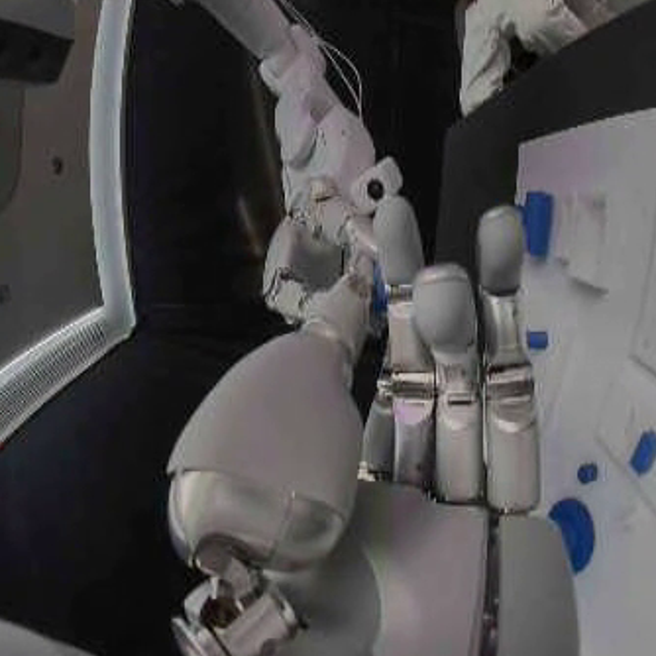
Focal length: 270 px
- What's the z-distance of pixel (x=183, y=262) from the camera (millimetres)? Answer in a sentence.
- Measured from the camera, pixel (x=183, y=262) is 1387 millimetres away.
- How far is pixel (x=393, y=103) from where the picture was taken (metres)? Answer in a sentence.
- The distance from the camera to pixel (x=393, y=103) is 1.078 metres.
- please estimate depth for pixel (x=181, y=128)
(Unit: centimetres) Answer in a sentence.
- The camera is separated from pixel (x=181, y=128) by 109.6 centimetres.
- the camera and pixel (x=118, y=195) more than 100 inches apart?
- No.
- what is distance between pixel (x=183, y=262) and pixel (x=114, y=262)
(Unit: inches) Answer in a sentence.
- The direct distance between pixel (x=183, y=262) and pixel (x=114, y=262) works out to 17.9 inches.
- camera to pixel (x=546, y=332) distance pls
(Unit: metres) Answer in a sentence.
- The range from the camera to pixel (x=546, y=332) is 0.229 metres.
